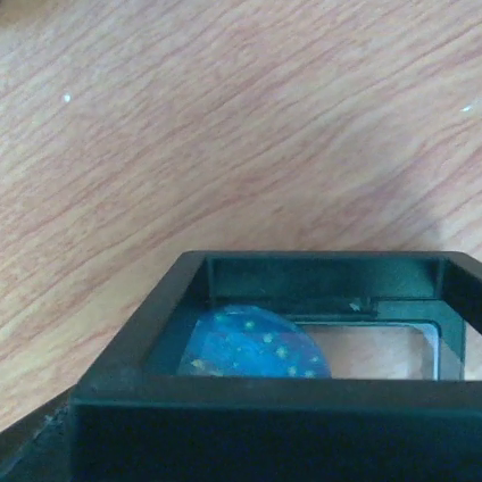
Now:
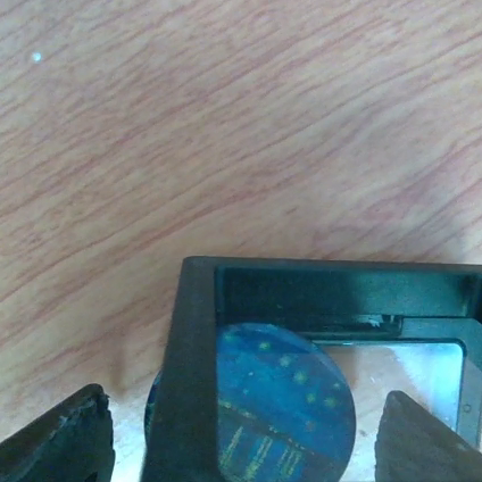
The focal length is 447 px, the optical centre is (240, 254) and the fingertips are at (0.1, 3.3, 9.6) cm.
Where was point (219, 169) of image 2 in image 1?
[215, 178]
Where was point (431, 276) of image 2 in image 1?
[399, 262]
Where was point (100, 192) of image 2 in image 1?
[118, 202]
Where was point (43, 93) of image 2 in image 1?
[72, 126]
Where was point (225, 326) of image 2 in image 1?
[216, 308]
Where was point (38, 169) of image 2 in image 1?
[69, 186]
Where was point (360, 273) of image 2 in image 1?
[333, 259]
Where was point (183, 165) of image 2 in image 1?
[184, 176]
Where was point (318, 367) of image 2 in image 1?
[298, 343]
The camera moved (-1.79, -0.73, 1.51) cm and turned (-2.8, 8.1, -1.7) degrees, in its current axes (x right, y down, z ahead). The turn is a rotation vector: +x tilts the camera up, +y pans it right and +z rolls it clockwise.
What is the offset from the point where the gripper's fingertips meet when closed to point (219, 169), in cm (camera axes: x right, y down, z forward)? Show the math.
Match in image 1: (215, 178)
Lens distortion: small
Without the rotation = (215, 178) rotated by (2.8, -8.1, 1.7) degrees = (153, 152)
Parallax in x = 153 - 219 = -66 px
Pixels from centre = 153 - 240 = -87 px
Depth = (focal length · move right - pixels from centre · move ahead) / parallax = (447 · (-1.79) - (-87) · 1.51) / (-66) = (-800.13 - (-131.37)) / (-66) = -668.76 / (-66) = 10.1 cm
Right of the camera = (x - centre x) · depth / focal length = (219 - 240) · 10.1 / 447 = -0.5 cm
Down from the camera = (y - centre y) · depth / focal length = (169 - 254) · 10.1 / 447 = -1.9 cm
From the fingertips = (right, down, depth) - fingertips = (-0.5, -1.9, 10.1) - (0.1, 3.3, 9.6) = (-0.6, -5.2, 0.5) cm
Is that point where the fingertips would close? no
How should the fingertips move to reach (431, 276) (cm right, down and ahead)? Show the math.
Match in image 1: (399, 262)
Lens distortion: small
Without the rotation = (399, 262) rotated by (2.8, -8.1, 1.7) degrees = (331, 244)
Parallax in x = 331 - 431 = -100 px
Pixels from centre = 331 - 240 = 91 px
Depth = (focal length · move right - pixels from centre · move ahead) / parallax = (447 · (-1.79) - 91 · 1.51) / (-100) = (-800.13 - 137.41) / (-100) = -937.54 / (-100) = 9.4 cm
Right of the camera = (x - centre x) · depth / focal length = (431 - 240) · 9.4 / 447 = 4.0 cm
Down from the camera = (y - centre y) · depth / focal length = (276 - 254) · 9.4 / 447 = 0.5 cm
From the fingertips = (right, down, depth) - fingertips = (4.0, 0.5, 9.4) - (0.1, 3.3, 9.6) = (3.9, -2.8, -0.2) cm
Is that point where the fingertips would close? no
